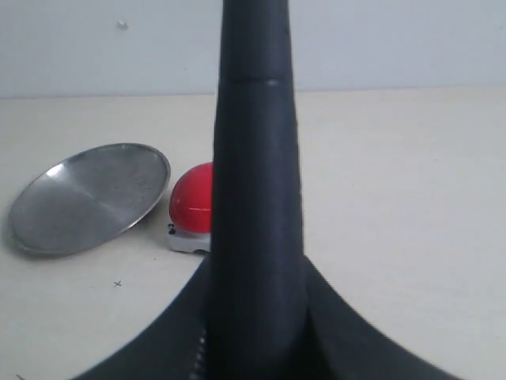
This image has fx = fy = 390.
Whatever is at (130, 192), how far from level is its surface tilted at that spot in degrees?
~3°
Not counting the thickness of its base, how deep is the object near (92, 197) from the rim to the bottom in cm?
~1.4 cm
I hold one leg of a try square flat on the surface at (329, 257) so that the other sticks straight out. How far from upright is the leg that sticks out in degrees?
~0°
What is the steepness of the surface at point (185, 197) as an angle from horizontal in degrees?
~39°
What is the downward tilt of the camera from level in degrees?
~41°
